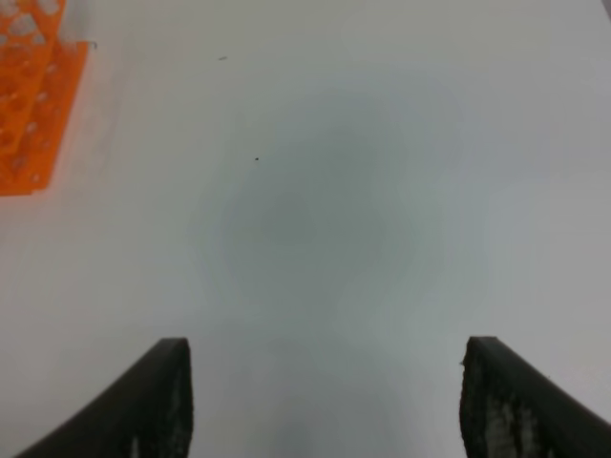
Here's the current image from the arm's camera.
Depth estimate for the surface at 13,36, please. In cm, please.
around 47.4 cm

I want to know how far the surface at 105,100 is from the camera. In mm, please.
around 502 mm

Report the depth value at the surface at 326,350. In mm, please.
around 371 mm

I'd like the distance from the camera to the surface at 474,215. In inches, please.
around 16.2 in

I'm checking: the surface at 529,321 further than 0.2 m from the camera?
yes

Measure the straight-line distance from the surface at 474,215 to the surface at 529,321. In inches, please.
around 3.3 in

